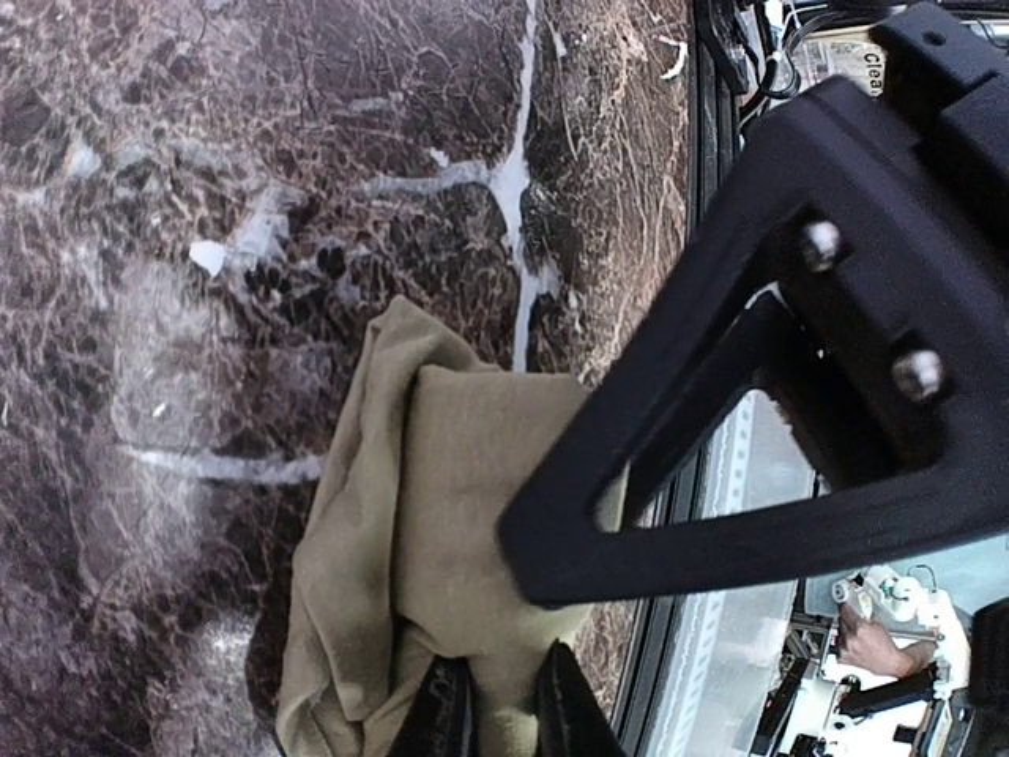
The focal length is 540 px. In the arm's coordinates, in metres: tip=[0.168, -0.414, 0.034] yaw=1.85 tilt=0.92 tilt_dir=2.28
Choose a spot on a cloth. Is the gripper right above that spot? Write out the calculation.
Cloth: pixel (401, 574)
Going straight down, the gripper lands at: (421, 628)
Gap right in the image ≈ -0.015 m
Gap up in the image ≈ 0.022 m
Image right, in the arm's axes = (cos(yaw), sin(yaw)) = (cos(1.85), sin(1.85)) = (-0.276, 0.961)
Image up, in the arm's axes = (-sin(yaw), cos(yaw)) = (-0.961, -0.276)
Move = gap right × image right + gap up × image up = -0.015 × (-0.276, 0.961) + 0.022 × (-0.961, -0.276) = (-0.017, -0.020) m
New position = tip + move = (0.168, -0.414) + (-0.017, -0.020) = (0.151, -0.434) m
Distance to move = √((-0.017)² + (-0.020)²) = 0.026 m
Lined up (within 0.02 m)? 0.026 ≥ 0.02, so no
